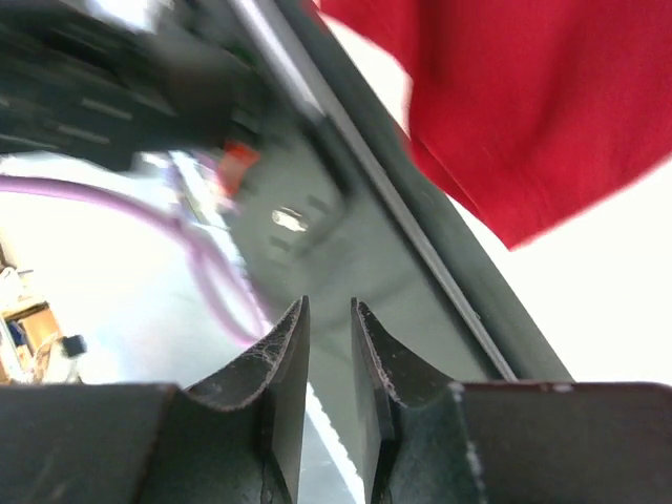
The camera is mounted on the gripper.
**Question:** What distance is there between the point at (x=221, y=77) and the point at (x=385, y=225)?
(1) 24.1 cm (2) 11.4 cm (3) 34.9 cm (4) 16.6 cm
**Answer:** (2)

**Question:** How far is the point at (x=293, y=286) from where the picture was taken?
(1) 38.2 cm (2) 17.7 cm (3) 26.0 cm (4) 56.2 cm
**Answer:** (3)

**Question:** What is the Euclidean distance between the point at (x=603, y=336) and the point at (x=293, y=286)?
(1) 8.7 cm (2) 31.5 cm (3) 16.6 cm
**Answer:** (3)

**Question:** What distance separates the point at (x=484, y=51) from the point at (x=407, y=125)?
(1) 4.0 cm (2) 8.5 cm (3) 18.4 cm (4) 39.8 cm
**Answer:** (1)

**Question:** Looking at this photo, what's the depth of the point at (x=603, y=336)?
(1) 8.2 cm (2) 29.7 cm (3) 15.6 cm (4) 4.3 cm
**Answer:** (3)

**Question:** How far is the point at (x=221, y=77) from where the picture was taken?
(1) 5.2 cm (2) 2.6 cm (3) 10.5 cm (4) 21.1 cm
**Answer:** (4)

